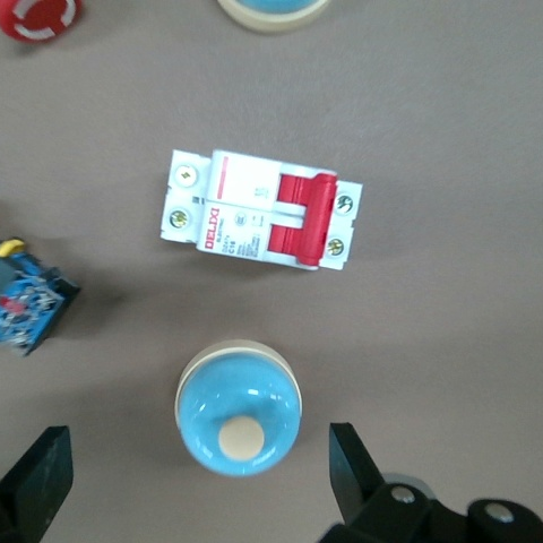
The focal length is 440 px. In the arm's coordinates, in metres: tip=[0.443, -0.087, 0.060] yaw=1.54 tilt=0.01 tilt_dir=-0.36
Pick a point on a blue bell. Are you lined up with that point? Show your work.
Blue bell: pixel (238, 424)
Going straight down, the gripper lands at: (203, 401)
Offset right in the picture ≈ 0.014 m
Offset up in the picture ≈ -0.010 m
Picture right, in the arm's axes = (cos(yaw), sin(yaw)) = (cos(1.54), sin(1.54)) = (0.031, 1.000)
Picture up, in the arm's axes = (-sin(yaw), cos(yaw)) = (-1.000, 0.031)
Move = offset right × picture right + offset up × picture up = 0.014 × (0.031, 1.000) + (-0.010) × (-1.000, 0.031) = (0.010, 0.014) m
New position = tip + move = (0.443, -0.087) + (0.010, 0.014) = (0.453, -0.073) m
Length of the move = √(0.010² + 0.014²) = 0.017 m
Lined up (within 0.02 m)? 0.017 < 0.02, so yes
